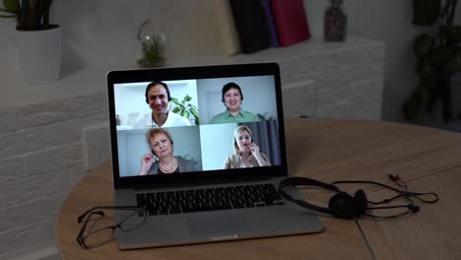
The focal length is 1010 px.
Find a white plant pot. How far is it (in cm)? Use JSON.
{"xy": [40, 54], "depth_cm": 262.7}
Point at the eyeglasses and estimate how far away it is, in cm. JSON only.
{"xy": [104, 227], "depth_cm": 184.9}
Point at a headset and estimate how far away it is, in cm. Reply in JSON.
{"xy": [356, 201], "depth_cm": 188.4}
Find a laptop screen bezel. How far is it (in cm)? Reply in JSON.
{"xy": [196, 75], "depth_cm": 200.6}
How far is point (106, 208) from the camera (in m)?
1.90
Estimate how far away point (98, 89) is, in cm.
265.5
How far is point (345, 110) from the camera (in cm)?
329.4
